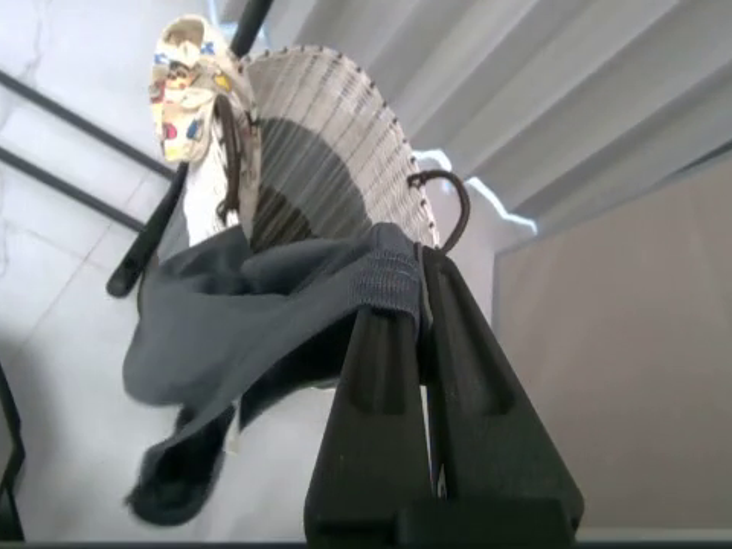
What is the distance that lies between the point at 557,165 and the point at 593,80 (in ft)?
0.95

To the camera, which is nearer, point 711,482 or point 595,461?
point 711,482

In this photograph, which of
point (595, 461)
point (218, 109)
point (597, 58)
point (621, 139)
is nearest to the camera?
point (218, 109)

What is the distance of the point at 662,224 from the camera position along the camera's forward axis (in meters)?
1.13

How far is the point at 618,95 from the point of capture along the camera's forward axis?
3.991 feet

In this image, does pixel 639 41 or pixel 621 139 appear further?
pixel 621 139

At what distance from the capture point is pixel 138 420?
0.81 meters

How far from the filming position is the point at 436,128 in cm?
139.5

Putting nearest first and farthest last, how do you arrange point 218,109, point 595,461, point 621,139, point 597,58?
point 218,109, point 595,461, point 597,58, point 621,139

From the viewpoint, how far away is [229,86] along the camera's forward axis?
0.51 meters

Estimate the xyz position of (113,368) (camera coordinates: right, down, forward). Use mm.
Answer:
(-425, 158, 824)

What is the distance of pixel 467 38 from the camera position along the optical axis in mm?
1188

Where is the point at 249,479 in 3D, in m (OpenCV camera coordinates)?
(-0.206, 0.362, 0.864)

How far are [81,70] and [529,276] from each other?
118.9 cm

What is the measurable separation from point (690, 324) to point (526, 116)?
2.131 feet

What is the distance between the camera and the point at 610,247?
121.1 cm

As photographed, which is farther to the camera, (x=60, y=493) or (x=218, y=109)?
(x=60, y=493)

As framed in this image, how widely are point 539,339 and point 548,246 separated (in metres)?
0.30

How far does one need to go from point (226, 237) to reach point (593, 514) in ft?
2.84

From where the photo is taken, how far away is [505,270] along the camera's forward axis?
145.0cm

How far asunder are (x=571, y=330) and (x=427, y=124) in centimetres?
67.3

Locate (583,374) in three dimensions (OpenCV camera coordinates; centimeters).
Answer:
(48.3, 22.2, 108.3)

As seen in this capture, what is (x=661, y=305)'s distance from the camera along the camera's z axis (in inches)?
40.42
